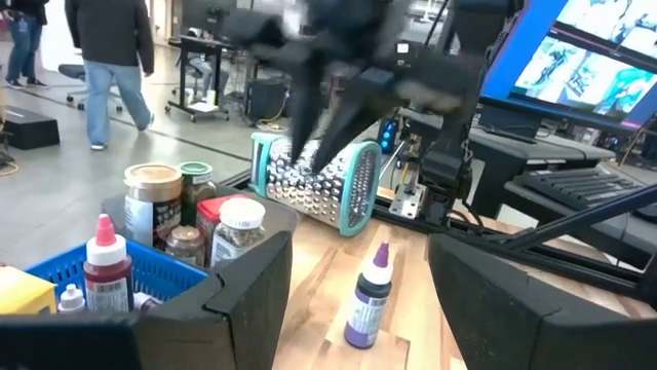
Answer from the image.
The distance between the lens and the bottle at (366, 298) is 32.6 cm.
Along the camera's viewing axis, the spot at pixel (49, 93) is 385.1 cm out.
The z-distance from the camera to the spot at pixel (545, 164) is 84.4 cm.
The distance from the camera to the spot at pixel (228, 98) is 469.4 cm.
